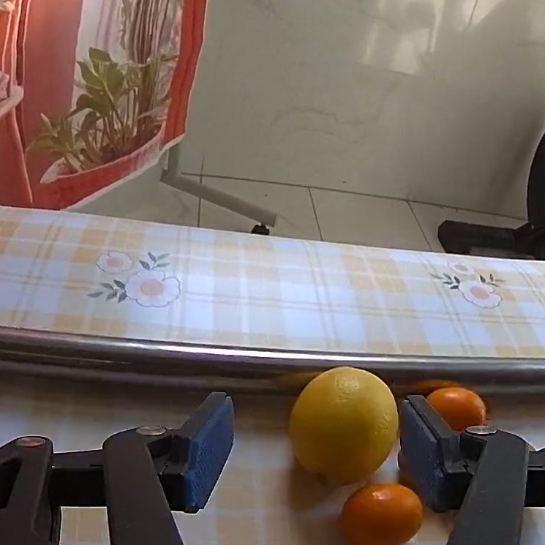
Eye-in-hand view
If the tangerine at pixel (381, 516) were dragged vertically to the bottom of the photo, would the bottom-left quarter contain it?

No.

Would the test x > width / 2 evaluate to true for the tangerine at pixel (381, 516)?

Yes.

